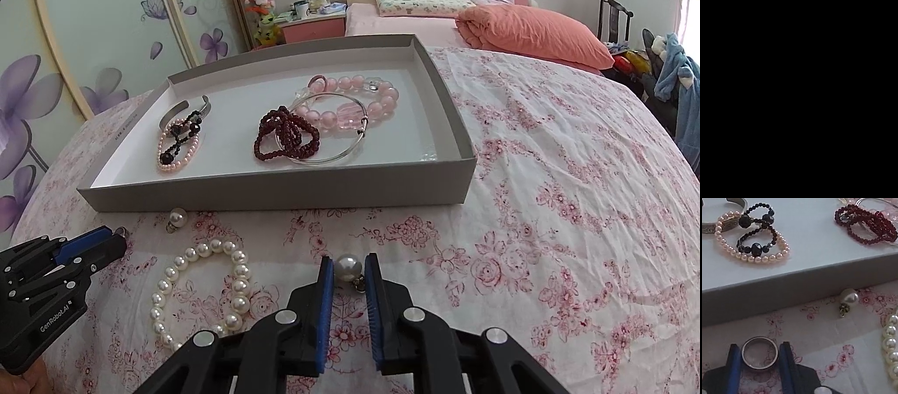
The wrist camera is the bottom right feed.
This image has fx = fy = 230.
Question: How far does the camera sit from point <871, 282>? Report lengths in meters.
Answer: Roughly 0.163 m

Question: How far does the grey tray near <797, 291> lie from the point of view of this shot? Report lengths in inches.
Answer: Roughly 5.4 in

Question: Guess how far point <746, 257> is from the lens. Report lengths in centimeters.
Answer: Roughly 16.9 cm

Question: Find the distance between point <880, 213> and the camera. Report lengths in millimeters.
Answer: Roughly 205 mm

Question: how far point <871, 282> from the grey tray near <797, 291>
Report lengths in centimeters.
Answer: Roughly 6.1 cm

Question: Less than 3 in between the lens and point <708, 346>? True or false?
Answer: False

